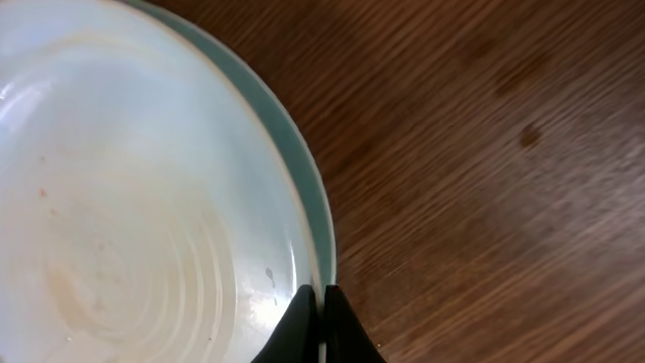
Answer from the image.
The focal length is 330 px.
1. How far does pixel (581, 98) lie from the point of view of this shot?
Looks like 122 mm.
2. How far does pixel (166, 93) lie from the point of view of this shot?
Looks like 116 mm.
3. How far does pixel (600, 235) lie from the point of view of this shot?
Looks like 129 mm.
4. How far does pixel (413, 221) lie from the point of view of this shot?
Looks like 133 mm.
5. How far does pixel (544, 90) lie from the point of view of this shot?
Looks like 122 mm.
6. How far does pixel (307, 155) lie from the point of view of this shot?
Looks like 129 mm.
